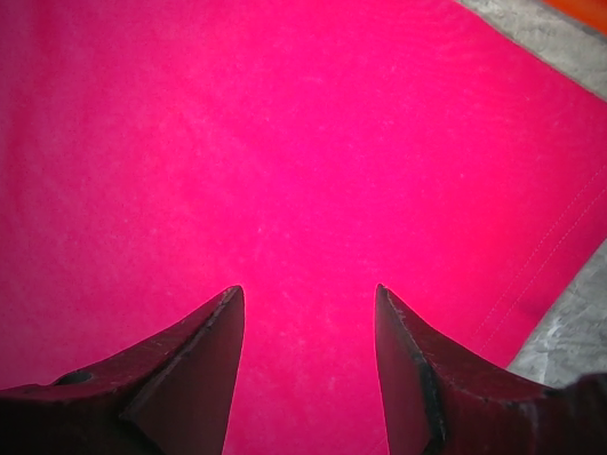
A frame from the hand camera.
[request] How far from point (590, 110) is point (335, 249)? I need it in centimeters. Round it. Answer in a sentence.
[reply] In the real scene, point (335, 249) and point (590, 110) are separated by 14 cm, point to point.
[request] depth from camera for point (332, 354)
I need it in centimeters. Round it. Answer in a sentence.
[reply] The camera's distance to point (332, 354) comes out to 26 cm.
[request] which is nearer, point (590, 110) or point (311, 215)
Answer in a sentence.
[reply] Between point (590, 110) and point (311, 215), the lens is nearest to point (590, 110).
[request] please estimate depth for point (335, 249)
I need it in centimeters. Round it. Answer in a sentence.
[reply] The camera's distance to point (335, 249) comes out to 24 cm.
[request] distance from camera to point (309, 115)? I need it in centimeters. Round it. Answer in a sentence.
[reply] As far as I can tell, point (309, 115) is 24 cm from the camera.
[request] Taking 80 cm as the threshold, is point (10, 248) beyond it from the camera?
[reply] Nope
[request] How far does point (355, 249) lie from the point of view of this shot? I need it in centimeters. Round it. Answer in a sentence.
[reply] The camera sees point (355, 249) at a depth of 24 cm.
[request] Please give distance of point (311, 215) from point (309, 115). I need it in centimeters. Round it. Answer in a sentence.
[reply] Taking depth into account, point (311, 215) and point (309, 115) are 5 cm apart.
